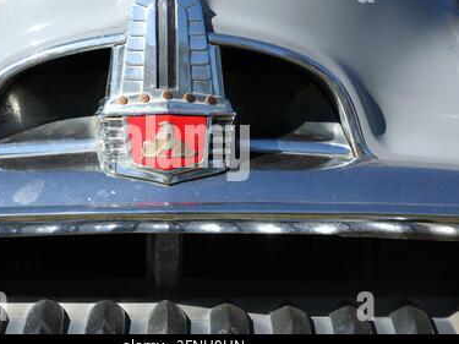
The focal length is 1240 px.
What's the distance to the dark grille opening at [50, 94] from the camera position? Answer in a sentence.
In camera coordinates, the dark grille opening at [50, 94] has a depth of 1190 mm.
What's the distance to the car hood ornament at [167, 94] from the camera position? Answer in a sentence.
In camera coordinates, the car hood ornament at [167, 94] has a depth of 1115 mm.
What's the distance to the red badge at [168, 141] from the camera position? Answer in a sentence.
In camera coordinates, the red badge at [168, 141] has a depth of 1094 mm.
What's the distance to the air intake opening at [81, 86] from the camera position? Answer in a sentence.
In camera coordinates, the air intake opening at [81, 86] has a depth of 1195 mm.
